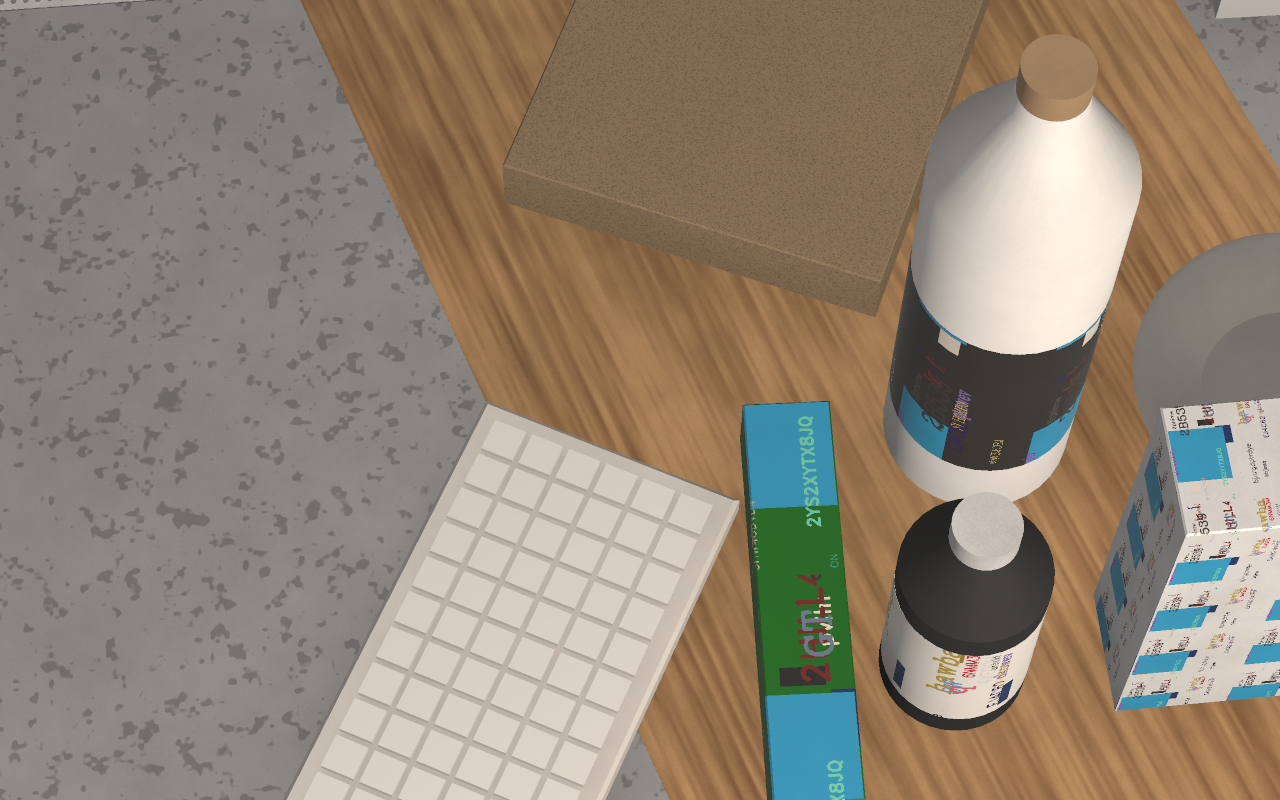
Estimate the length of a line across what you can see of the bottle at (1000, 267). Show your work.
Real size ≈ 8.5 cm
Edges: (911, 251), (1112, 287)
Apparent size = √((1112 - 911)² + (287 - 251)²) = 204 px
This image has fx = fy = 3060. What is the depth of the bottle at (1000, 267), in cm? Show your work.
Distance = focal length · real size / apparent size = 3060 · 8.5 / 204 = 127.5 cm
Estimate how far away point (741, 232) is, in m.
1.46
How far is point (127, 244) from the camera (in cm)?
149.9
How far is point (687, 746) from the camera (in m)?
1.38
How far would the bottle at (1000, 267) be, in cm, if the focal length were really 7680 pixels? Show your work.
Distance = focal length · real size / apparent size = 7680 · 8.5 / 204 = 320.0 cm
